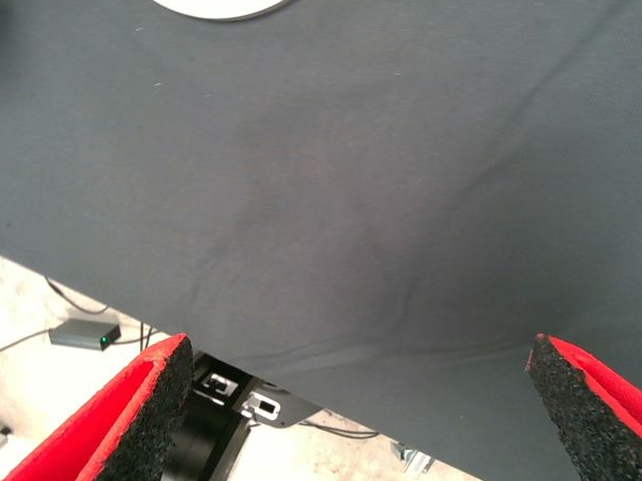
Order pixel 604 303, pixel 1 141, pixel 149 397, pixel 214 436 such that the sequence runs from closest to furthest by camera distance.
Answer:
pixel 149 397 → pixel 604 303 → pixel 1 141 → pixel 214 436

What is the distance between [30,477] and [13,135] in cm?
24.8

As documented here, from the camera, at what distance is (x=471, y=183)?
0.197m

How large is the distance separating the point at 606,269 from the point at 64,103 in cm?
29.6

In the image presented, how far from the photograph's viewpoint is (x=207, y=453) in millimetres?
494

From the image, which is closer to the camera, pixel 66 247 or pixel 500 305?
pixel 500 305

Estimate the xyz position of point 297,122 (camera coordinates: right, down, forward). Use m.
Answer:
(-0.011, -0.058, 0.205)

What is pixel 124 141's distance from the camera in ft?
0.751

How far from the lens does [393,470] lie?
1.353 metres

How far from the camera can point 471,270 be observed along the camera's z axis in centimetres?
21.0

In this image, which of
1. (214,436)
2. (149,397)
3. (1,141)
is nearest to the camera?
(149,397)

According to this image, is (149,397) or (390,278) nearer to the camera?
(149,397)

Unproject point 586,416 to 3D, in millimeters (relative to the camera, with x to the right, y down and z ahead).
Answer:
(52, 34, 78)

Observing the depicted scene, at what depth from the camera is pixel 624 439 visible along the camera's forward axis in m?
0.068

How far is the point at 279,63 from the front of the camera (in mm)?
198

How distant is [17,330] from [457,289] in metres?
1.830

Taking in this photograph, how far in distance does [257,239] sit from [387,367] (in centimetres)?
10.6

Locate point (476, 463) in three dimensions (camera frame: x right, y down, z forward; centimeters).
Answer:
(9.5, 13.6, 24.4)

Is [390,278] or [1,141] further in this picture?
[1,141]

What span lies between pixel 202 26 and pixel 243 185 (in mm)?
78

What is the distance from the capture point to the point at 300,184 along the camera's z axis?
21.5cm

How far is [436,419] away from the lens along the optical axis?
0.242 metres

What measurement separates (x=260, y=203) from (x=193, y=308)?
8.4cm
